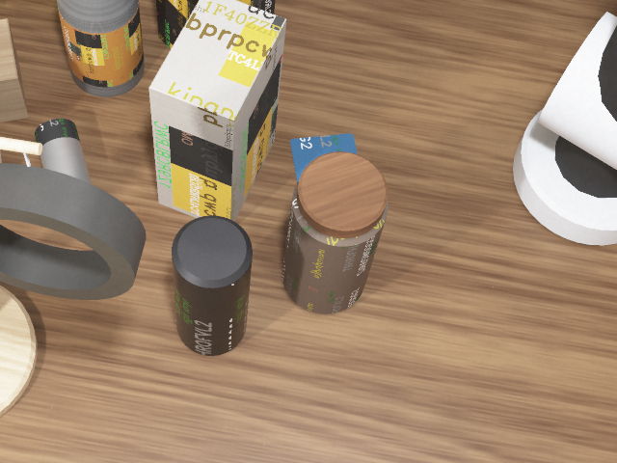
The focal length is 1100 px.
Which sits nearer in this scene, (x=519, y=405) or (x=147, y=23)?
(x=519, y=405)

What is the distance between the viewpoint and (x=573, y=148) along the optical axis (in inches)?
33.55

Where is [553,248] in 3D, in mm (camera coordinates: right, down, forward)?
(199, 14, 891)

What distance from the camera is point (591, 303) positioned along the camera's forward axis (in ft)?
2.861

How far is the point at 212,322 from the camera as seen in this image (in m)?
0.763

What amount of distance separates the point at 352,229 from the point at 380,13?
0.327m

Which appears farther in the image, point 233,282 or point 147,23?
point 147,23

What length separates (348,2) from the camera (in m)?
0.987

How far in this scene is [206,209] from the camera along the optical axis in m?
0.856

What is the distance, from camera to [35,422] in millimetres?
793

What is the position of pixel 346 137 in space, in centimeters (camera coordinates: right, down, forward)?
(3.2, -7.9, 92.2)

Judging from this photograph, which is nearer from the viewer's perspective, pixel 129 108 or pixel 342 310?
pixel 342 310

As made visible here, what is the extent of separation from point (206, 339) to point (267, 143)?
181 millimetres

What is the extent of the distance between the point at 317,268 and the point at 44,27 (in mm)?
354

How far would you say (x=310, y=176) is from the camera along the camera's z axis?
737mm

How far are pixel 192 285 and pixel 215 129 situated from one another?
110 millimetres

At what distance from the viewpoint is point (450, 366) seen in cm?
83.9

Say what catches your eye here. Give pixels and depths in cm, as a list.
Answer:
- can [211,284]: 70.9 cm
- box [216,107]: 73.0 cm
